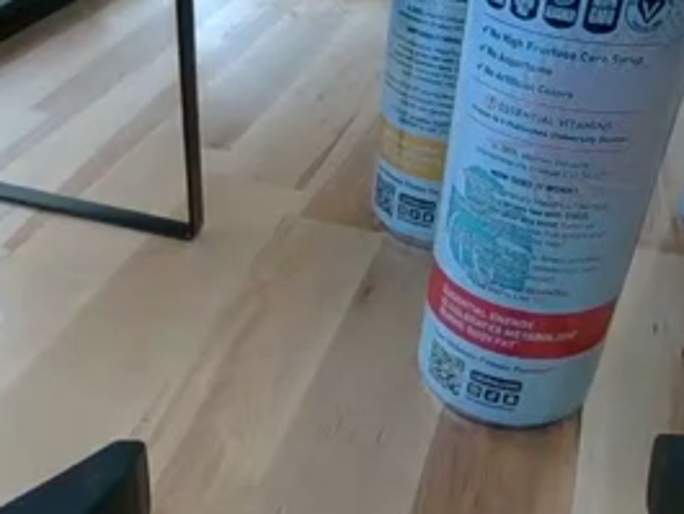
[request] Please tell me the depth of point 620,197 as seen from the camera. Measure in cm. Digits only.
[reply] 21.8
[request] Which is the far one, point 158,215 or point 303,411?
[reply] point 158,215
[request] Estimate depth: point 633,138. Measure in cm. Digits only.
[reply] 20.7
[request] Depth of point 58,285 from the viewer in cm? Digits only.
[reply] 31.4
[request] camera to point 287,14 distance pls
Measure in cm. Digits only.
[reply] 58.2
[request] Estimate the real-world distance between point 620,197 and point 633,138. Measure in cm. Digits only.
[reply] 1.7
